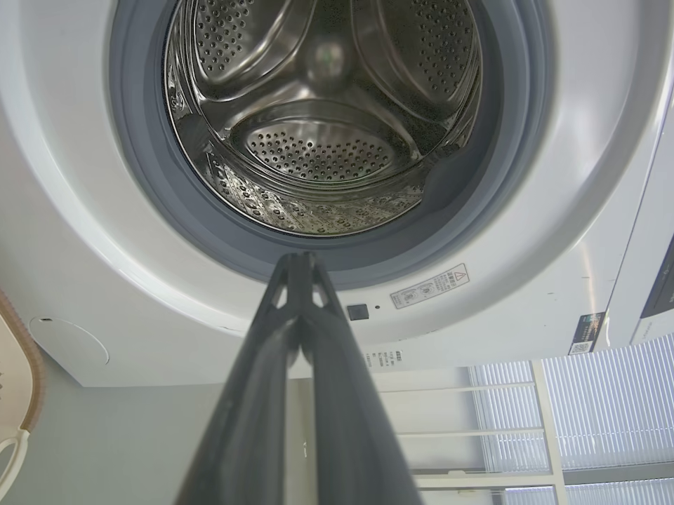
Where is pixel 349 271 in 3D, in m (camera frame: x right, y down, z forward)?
(0.012, 0.019, 0.365)

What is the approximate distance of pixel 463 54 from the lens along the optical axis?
0.54m

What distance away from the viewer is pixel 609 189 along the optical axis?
0.28 m

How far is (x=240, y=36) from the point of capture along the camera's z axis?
22.28 inches

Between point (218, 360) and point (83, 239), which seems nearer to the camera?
point (83, 239)

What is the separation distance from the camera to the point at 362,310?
40.0cm

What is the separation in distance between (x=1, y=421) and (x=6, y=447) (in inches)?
1.04

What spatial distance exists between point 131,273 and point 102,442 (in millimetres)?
403

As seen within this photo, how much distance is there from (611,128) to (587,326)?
212mm

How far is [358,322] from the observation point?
1.349ft

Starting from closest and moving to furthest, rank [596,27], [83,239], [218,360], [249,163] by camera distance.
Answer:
[596,27]
[83,239]
[218,360]
[249,163]

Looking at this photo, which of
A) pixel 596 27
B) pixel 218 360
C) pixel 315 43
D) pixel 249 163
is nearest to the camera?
pixel 596 27

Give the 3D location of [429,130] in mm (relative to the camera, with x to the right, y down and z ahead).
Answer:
(168, -226, 647)

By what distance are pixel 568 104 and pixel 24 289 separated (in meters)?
0.57

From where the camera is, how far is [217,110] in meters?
0.63

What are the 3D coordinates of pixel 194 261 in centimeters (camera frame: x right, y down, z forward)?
(-15.6, 1.0, 36.6)

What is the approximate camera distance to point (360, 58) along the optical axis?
574 mm

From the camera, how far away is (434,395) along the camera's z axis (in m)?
1.91

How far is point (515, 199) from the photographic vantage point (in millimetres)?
310

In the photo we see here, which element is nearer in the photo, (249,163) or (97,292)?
(97,292)

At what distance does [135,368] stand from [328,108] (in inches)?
20.99

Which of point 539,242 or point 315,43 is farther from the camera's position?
point 315,43

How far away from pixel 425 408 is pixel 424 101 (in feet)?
5.67
